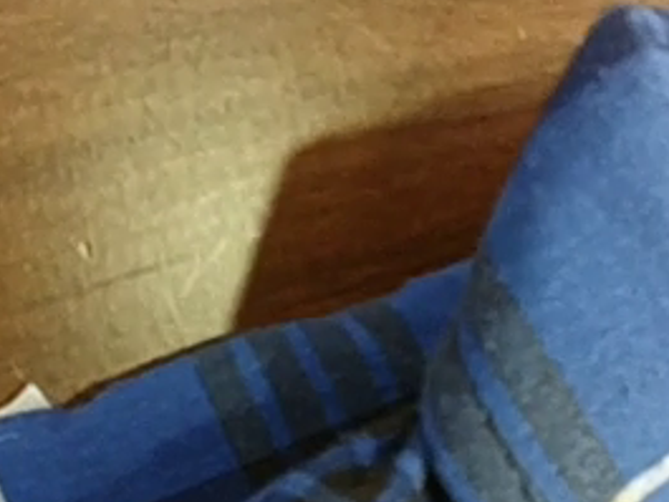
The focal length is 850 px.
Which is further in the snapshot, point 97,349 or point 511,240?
point 97,349

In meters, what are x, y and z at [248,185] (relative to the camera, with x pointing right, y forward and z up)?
(-0.015, 0.147, 0.011)

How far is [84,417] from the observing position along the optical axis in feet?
0.434

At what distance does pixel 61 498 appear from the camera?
0.127 meters

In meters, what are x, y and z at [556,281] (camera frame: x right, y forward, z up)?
(0.026, 0.096, -0.003)

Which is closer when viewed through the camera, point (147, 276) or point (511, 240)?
point (511, 240)

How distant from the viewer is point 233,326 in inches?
5.71

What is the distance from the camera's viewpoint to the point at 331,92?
6.04 inches

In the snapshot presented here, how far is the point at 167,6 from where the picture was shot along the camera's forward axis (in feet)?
0.473

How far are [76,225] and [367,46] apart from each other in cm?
6.2

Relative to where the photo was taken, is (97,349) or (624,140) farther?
(97,349)

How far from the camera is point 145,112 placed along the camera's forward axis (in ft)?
0.466

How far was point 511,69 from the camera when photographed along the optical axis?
0.546ft

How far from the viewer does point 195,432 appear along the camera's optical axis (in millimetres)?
128

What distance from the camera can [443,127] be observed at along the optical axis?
0.160 m

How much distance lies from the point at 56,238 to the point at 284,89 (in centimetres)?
4.8

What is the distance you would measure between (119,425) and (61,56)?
6.2 centimetres

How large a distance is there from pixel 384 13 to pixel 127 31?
0.049 meters

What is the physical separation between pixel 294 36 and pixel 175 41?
2.2cm

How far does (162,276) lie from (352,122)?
0.044 metres

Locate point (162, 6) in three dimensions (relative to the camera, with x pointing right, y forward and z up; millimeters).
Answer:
(-30, 144, 43)
